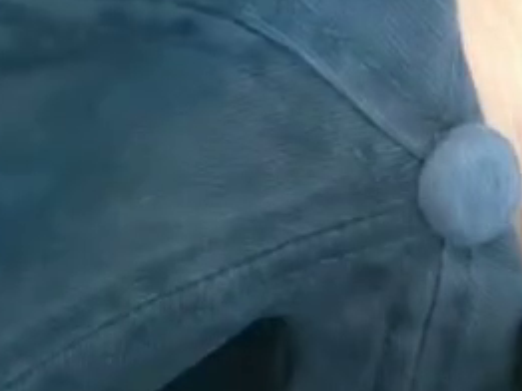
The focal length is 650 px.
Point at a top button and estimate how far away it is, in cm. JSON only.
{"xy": [469, 186], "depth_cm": 9.8}
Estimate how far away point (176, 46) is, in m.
0.10
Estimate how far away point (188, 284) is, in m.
0.10
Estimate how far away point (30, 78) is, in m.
0.10
